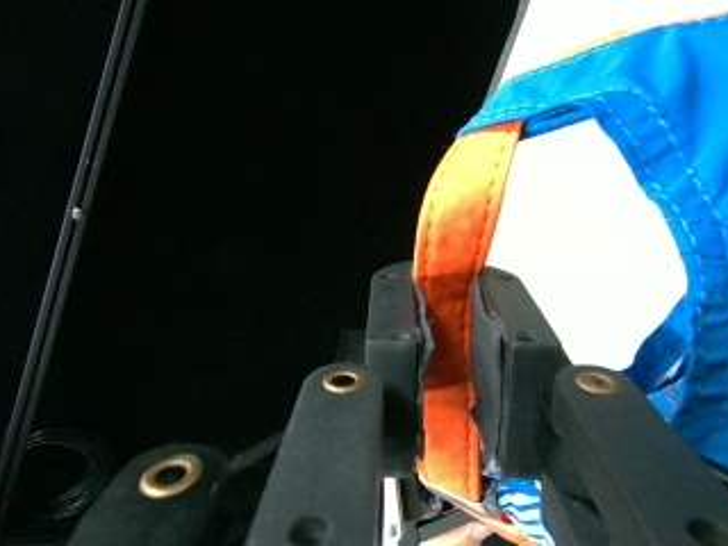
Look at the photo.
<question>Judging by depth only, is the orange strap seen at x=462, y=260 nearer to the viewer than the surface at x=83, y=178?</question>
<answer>yes</answer>
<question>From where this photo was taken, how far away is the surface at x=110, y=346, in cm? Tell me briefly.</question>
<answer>The depth is 118.5 centimeters.</answer>
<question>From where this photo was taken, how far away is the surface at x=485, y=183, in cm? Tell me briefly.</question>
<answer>The camera is 9.9 centimeters from the surface at x=485, y=183.</answer>
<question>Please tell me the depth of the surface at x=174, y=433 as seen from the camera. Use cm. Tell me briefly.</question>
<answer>Close to 133.3 centimeters.</answer>
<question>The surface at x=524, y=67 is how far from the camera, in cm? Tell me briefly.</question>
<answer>That's 56.8 centimeters.</answer>
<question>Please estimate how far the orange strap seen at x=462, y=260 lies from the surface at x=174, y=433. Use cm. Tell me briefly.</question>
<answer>Estimated: 139.9 centimeters.</answer>
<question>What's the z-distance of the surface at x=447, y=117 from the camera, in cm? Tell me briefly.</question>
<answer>Somewhere near 124.2 centimeters.</answer>
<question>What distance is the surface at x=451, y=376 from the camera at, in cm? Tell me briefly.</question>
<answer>The depth is 11.4 centimeters.</answer>
